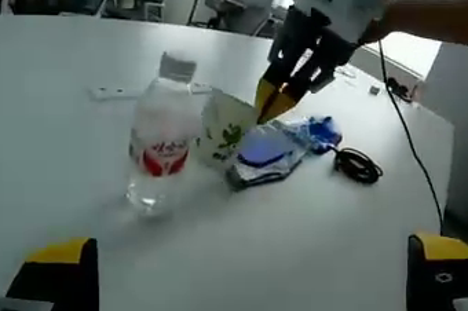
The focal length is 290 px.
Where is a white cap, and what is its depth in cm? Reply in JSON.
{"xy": [179, 68], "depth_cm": 23.5}
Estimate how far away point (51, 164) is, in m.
0.286
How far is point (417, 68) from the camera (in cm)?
220.7
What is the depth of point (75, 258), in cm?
7.3
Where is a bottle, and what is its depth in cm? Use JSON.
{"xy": [167, 121], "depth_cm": 24.5}
